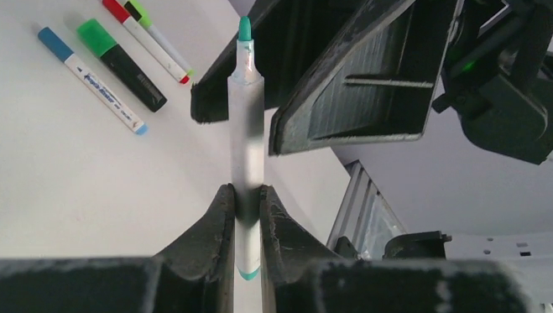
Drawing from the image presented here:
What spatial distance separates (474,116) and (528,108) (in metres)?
0.027

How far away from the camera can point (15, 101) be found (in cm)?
25.8

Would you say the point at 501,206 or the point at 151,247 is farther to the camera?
the point at 501,206

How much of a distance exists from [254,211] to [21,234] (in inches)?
7.21

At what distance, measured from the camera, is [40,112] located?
27.0cm

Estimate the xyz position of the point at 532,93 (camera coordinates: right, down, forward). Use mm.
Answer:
(150, -37, 220)

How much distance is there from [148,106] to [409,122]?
0.273 meters

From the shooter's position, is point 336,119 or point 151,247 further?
point 151,247

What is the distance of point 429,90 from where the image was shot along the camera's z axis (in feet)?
0.505

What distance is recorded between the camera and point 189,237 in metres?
0.092

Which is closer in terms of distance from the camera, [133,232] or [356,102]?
[356,102]

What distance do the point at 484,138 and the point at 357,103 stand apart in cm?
13.6

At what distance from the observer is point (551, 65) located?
0.250m

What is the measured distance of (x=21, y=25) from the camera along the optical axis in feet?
0.942

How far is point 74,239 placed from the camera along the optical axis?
9.94 inches

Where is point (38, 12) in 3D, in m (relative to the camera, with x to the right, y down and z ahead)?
(-0.213, -0.129, 0.305)

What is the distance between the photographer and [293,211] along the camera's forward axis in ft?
1.580
